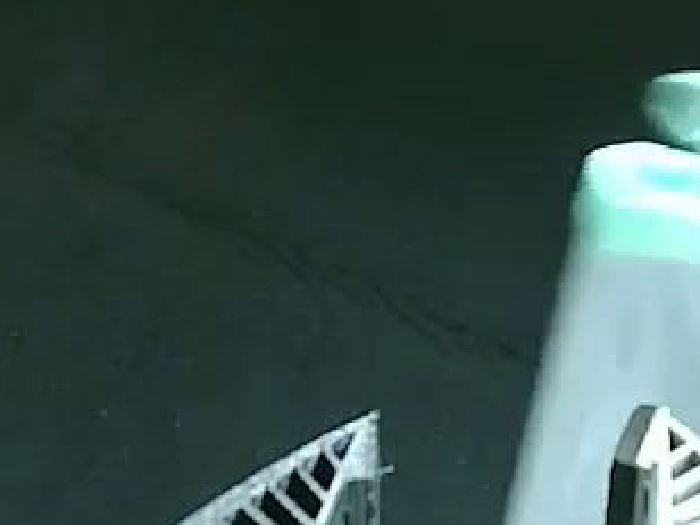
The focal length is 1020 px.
(1) The surface at (351, 112): more than 100 centimeters from the lens or not? True or false?
Solution: false
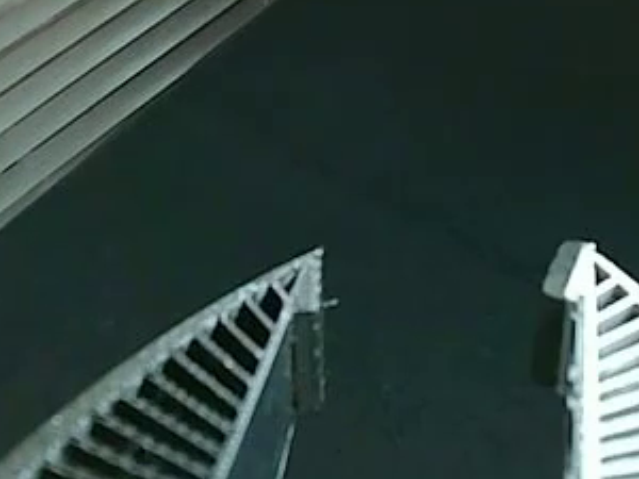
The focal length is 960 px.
(2) The surface at (635, 184): more than 60 centimeters from the lens or not? True or false?
Solution: false
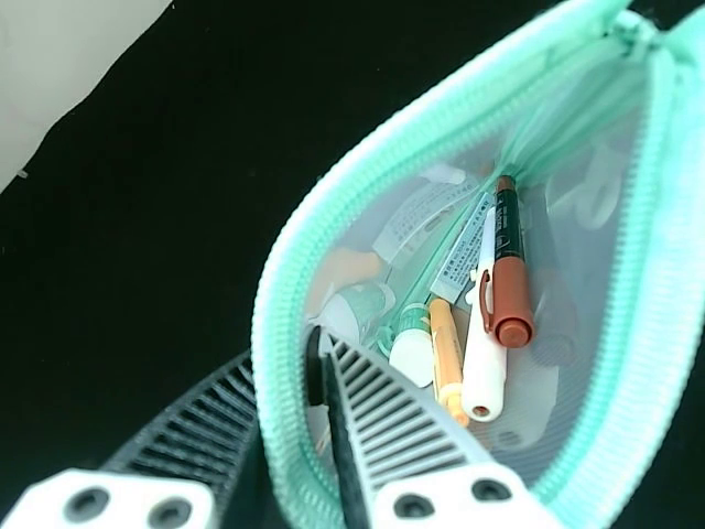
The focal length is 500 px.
(3) The surface at (58, 135): more than 70 centimeters from the lens or not? True or false?
Solution: false
